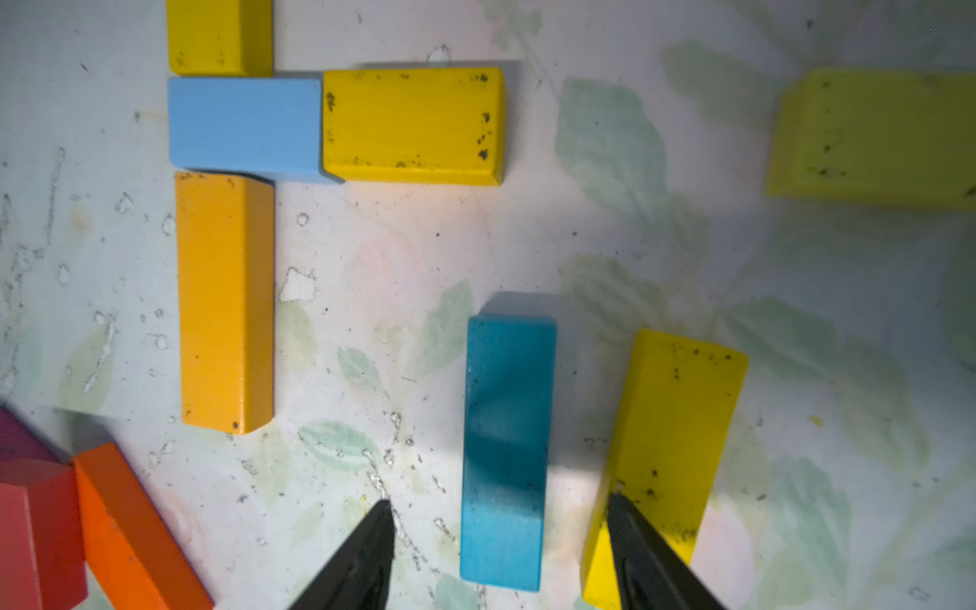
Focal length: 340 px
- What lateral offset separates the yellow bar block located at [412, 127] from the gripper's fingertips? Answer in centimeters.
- Relative to the jaws, the side-to-side position of the yellow bar block located at [412, 127] is 2.6 cm left.
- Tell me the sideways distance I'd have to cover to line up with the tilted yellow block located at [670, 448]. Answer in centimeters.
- To line the gripper up with the tilted yellow block located at [670, 448], it needs to move 5.5 cm right.
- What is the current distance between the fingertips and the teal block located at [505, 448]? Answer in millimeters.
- From the end effector fingertips to the teal block located at [505, 448] it is 20 mm.
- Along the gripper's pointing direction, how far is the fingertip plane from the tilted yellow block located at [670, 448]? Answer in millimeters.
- The gripper's remaining advance to be level with the tilted yellow block located at [670, 448] is 16 mm.
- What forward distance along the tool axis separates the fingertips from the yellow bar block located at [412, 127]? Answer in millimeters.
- To be level with the yellow bar block located at [412, 127], the gripper must still advance 59 mm.
